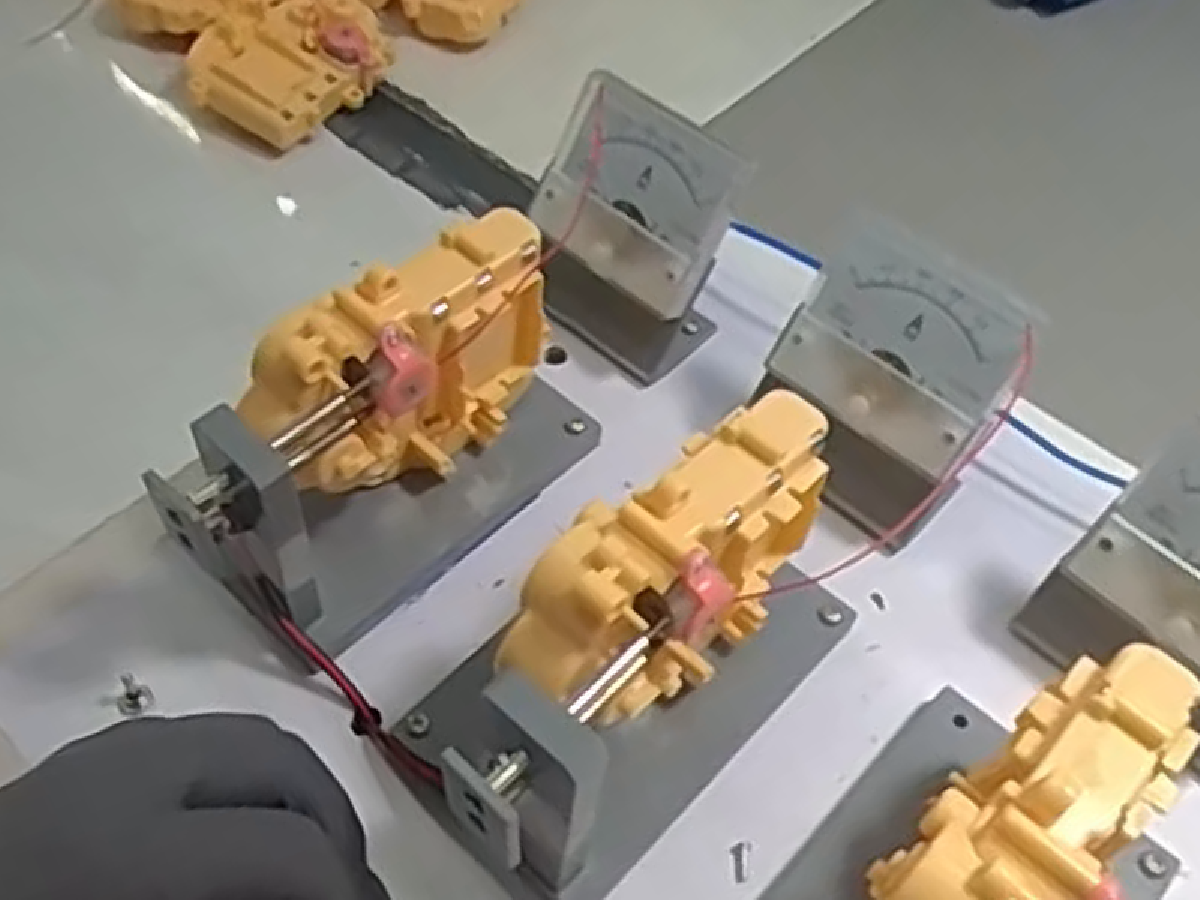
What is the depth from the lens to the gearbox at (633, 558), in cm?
29.8
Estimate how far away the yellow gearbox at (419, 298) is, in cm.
33.0
